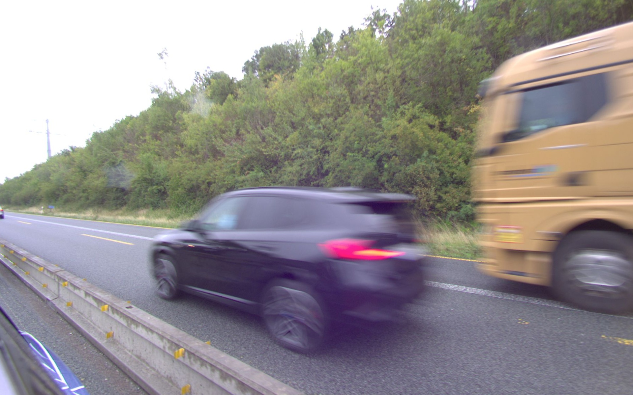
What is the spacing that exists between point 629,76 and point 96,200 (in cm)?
4298

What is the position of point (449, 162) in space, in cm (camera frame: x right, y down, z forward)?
(508, -123, 1213)

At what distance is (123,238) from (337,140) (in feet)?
33.4

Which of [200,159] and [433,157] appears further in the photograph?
[200,159]

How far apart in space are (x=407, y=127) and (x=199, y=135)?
20.5m

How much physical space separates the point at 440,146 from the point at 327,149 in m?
5.45

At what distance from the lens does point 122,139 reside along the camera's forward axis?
4972cm

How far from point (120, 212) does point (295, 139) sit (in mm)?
23374

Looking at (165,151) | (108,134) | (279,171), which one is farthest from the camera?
(108,134)

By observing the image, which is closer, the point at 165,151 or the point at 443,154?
the point at 443,154

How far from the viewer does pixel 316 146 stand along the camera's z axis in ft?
52.8

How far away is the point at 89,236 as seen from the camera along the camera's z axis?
14823 millimetres

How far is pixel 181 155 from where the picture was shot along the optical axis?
31596mm

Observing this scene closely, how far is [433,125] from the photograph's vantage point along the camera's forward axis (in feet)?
47.2

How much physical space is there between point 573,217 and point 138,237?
1503 centimetres

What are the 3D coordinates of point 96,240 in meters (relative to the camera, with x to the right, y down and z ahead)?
(-8.72, 1.72, 13.36)

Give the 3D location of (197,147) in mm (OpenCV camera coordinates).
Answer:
(-9452, -3916, 27297)

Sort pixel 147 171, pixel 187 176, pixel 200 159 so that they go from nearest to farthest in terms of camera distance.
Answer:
1. pixel 187 176
2. pixel 200 159
3. pixel 147 171

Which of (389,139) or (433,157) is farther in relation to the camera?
(389,139)

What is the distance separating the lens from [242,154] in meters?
21.0

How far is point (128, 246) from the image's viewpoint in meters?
11.1

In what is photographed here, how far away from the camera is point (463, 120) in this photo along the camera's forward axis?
43.3 ft

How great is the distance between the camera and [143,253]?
9383 millimetres
